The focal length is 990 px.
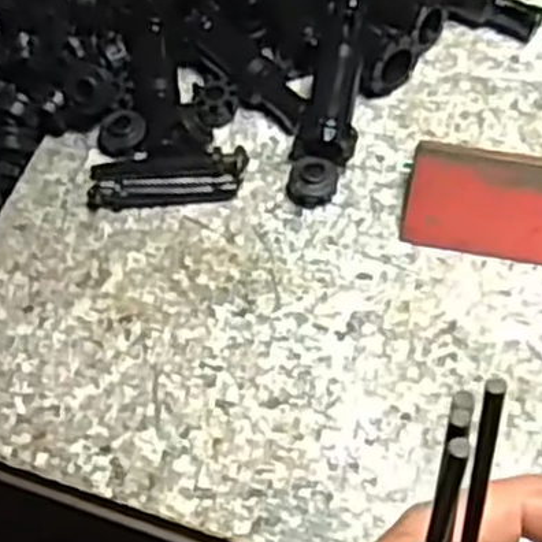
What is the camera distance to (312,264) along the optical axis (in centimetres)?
37.5

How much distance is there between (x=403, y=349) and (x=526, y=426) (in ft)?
0.162

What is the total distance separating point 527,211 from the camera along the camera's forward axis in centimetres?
36.9

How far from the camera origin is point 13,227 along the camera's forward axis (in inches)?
15.27

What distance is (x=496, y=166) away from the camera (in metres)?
0.368

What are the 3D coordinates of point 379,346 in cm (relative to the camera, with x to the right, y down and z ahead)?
(3.9, 2.7, 35.3)

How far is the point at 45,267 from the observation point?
37.6cm

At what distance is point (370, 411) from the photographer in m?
0.339

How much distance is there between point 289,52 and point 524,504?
265mm

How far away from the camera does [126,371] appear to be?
1.148 feet

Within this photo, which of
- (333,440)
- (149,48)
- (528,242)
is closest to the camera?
(333,440)

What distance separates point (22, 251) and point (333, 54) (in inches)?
5.69

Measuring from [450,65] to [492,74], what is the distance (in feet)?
0.057

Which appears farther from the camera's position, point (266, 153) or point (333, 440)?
point (266, 153)

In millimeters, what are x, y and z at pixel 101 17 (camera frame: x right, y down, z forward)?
(-74, -109, 436)

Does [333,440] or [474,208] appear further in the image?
[474,208]

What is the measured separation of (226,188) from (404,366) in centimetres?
10.2

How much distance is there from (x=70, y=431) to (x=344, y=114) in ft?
0.527

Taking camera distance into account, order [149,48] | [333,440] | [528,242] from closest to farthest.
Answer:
[333,440] → [528,242] → [149,48]

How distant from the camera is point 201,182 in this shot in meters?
0.395

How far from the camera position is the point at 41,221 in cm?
39.0

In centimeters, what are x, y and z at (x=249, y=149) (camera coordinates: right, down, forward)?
(-0.9, -4.9, 40.7)
